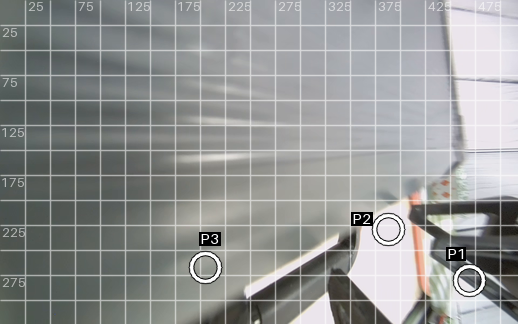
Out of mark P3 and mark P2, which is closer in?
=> Mark P3
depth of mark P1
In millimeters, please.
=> 115 millimeters
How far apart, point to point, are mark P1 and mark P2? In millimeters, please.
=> 187 millimeters
